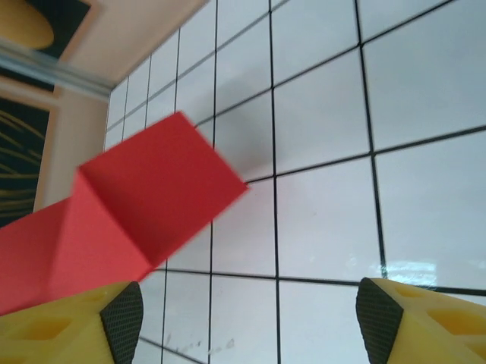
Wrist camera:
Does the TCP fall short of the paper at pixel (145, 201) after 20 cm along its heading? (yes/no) no
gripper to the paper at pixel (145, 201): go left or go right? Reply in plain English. With respect to the fingers, the paper at pixel (145, 201) is located on the left.
